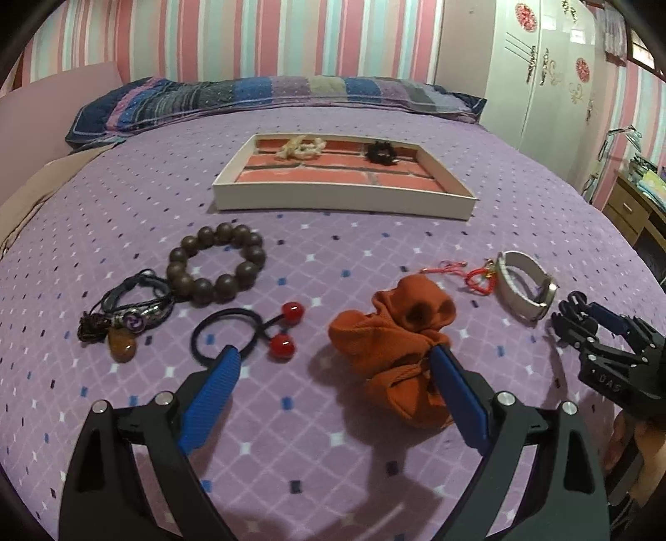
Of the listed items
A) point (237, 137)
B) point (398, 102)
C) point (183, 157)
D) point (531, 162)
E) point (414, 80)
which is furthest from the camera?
point (414, 80)

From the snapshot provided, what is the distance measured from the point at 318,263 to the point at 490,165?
59.5cm

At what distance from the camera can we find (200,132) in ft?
2.004

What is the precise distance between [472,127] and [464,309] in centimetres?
128.8

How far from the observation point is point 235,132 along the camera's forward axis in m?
0.568

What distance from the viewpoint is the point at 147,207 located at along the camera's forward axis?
289 mm

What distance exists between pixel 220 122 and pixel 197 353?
85.1 cm

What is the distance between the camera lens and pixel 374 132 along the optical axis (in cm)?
60.0

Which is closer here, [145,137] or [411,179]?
[411,179]

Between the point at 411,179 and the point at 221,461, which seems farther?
the point at 411,179

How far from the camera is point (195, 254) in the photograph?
0.726 feet

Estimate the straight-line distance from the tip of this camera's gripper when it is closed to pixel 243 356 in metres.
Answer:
0.065

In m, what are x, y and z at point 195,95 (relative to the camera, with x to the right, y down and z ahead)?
(-0.605, -0.780, 0.802)

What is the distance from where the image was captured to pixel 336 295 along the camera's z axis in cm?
19.8

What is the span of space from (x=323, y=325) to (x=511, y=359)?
0.150m

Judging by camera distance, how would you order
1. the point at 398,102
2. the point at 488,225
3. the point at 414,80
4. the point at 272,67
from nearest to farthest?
the point at 488,225
the point at 398,102
the point at 272,67
the point at 414,80

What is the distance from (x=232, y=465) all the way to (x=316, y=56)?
1866 mm

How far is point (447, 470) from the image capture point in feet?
0.341

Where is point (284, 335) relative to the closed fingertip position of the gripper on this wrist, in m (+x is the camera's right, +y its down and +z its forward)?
(-0.031, 0.005, 0.026)

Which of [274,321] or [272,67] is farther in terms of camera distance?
[272,67]

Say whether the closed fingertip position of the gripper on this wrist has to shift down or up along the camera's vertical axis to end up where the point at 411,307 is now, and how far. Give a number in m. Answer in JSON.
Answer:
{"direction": "up", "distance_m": 0.018}

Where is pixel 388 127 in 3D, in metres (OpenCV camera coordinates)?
(0.165, -0.438, 0.670)

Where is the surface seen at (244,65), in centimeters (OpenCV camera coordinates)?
(-56.8, -132.2, 116.1)

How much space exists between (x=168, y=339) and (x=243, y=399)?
7.4 centimetres

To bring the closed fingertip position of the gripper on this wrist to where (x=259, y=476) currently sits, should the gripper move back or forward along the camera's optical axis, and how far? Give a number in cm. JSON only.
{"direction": "back", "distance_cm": 2.9}

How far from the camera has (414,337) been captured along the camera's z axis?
0.115 metres

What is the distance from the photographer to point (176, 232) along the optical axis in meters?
0.245
